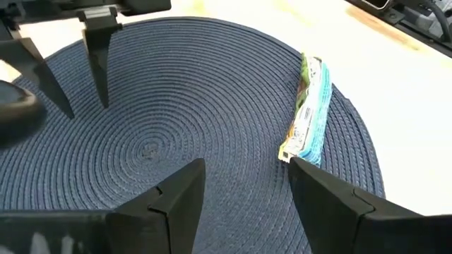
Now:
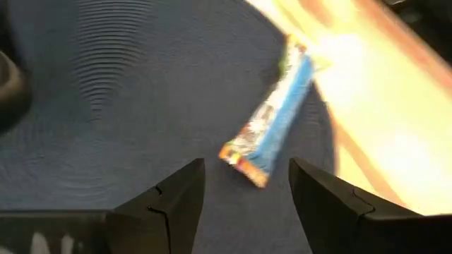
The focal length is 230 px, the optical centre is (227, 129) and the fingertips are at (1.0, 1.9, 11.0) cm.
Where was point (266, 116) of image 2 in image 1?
[306, 117]
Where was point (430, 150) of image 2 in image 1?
out of view
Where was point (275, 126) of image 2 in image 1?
[315, 125]
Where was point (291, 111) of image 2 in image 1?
[324, 109]
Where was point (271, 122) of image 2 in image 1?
[312, 121]
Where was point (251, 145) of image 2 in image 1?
[301, 144]
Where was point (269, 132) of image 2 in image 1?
[312, 131]
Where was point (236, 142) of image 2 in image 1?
[289, 143]
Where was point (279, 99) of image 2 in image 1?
[313, 101]
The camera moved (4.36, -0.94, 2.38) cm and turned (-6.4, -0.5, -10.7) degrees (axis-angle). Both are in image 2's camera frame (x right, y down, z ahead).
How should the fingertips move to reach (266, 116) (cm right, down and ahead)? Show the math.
Match in image 1: (306, 117)
Lens distortion: small
Without the rotation = (306, 117) rotated by (6.4, 0.5, 10.7) degrees = (312, 106)
Disparity in x = 312 − 266 = 46 px
Pixels from centre = 312 − 227 = 85 px
Depth = (focal length × move right − pixels from centre × move ahead) / disparity = (230 × 4.36 − 85 × 2.38) / 46 = (1002.8 − 202.3) / 46 = 800.5 / 46 = 17.4 cm
Right of the camera = (x − centre x) × depth / focal length = (266 − 227) × 17.4 / 230 = 3.0 cm
Down from the camera = (y − centre y) × depth / focal length = (116 − 129) × 17.4 / 230 = -1.0 cm
From the fingertips = (right, down, depth) − fingertips = (3.0, -1.0, 17.4) − (1.0, 1.9, 11.0) = (2.0, -2.9, 6.4) cm
Between the fingers? no
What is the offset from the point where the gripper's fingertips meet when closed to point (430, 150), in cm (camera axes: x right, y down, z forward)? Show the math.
Match in image 1: out of view, so can't triangulate
Estimated depth ≈ 20.1 cm
Right of the camera ≈ 18.0 cm
Down from the camera ≈ 1.9 cm
From the fingertips = (right, down, depth) − fingertips = (18.0, 1.9, 20.1) − (1.0, 1.9, 11.0) = (17.0, 0.0, 9.1) cm
Between the fingers? no
